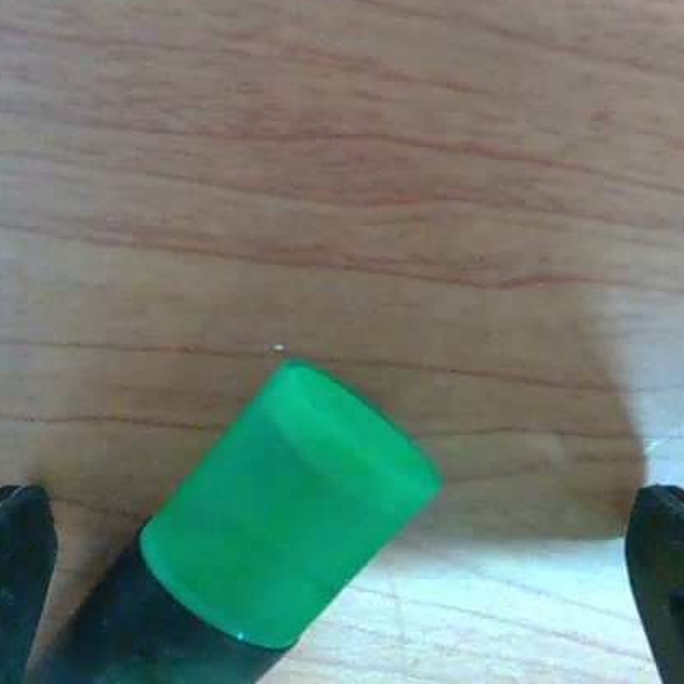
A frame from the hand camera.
Side to side, the width of the green cap is about 3.4 cm.
Seen from the camera, the green cap lies at a depth of 7.7 cm.
